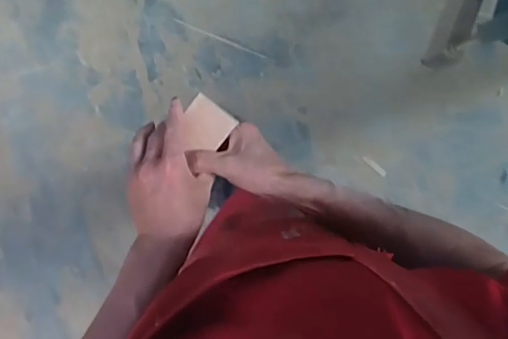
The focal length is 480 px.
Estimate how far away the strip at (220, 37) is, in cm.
149.2
